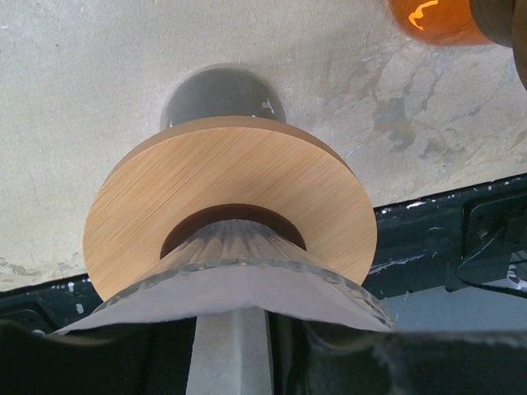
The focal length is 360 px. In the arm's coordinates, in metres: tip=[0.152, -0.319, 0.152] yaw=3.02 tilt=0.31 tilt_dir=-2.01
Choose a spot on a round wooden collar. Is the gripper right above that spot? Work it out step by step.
Round wooden collar: pixel (223, 160)
Where the gripper would land: (226, 138)
Error right in the image: about -0.004 m
Error up in the image: about 0.048 m (as if seen from straight overhead; perspective puts the point's pixel below the landing spot)
Image right, in the arm's axes = (cos(yaw), sin(yaw)) = (cos(3.02), sin(3.02)) = (-0.993, 0.121)
Image up, in the arm's axes = (-sin(yaw), cos(yaw)) = (-0.121, -0.993)
Move = error right * image right + error up * image up = -0.004 * (-0.993, 0.121) + 0.048 * (-0.121, -0.993) = (-0.002, -0.048) m
Target = tip + move = (0.152, -0.319) + (-0.002, -0.048) = (0.150, -0.367) m
Distance to move = sqrt((-0.002)^2 + (-0.048)^2) = 0.048 m
Lined up (within 0.02 m)? 0.048 >= 0.02, so no
